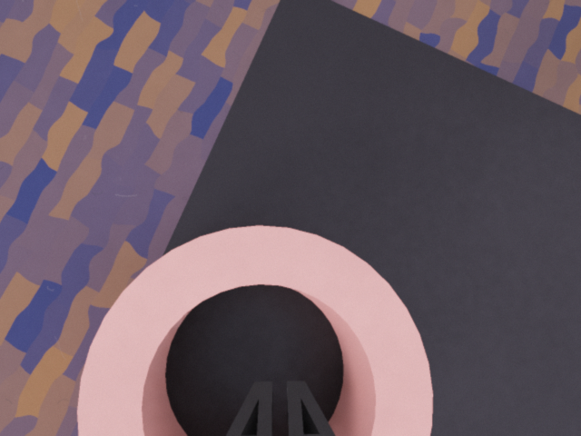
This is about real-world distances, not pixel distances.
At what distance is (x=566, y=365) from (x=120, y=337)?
194mm

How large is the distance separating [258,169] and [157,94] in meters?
0.06

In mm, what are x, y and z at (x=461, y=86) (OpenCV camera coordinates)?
(82, -63, 224)

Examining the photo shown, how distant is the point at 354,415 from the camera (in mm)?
176

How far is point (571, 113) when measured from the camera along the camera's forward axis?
0.23 metres

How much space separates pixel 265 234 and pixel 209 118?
0.08 m

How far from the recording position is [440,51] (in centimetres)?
22.5

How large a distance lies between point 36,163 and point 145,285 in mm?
90

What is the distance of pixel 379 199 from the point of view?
21.3 cm

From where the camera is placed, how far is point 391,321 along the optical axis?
0.522ft

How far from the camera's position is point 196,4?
21.5 cm

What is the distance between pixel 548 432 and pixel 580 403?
2.0 cm

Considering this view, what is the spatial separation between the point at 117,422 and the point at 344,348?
0.301 ft

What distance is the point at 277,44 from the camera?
8.51 inches

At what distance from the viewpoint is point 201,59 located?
8.34 inches

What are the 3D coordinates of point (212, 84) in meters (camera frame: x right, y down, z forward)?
(-0.035, -0.060, 0.211)

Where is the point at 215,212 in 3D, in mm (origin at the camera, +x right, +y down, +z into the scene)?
(-33, -3, 204)

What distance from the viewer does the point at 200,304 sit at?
0.20 m
